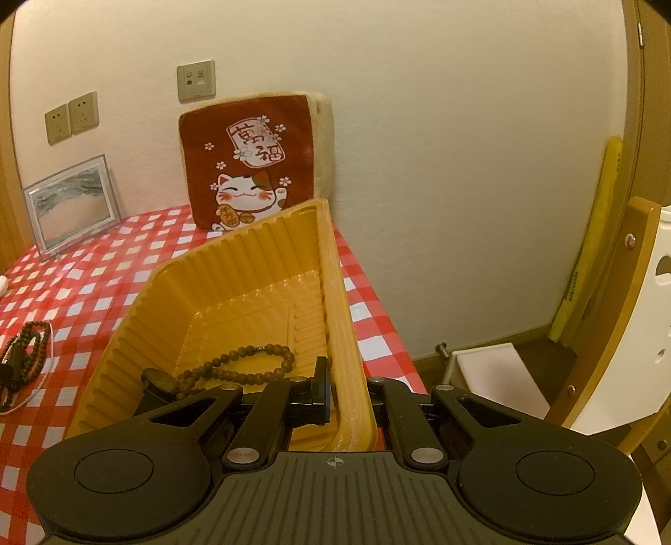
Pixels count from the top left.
In camera coordinates, the white lucky cat at x=246, y=196 has a depth of 48.6 cm.
In camera coordinates, the ribbed yellow plastic tray at x=252, y=268 has a depth of 32.5 cm.
In camera coordinates, the point at x=571, y=255 has a depth of 109.5 cm.
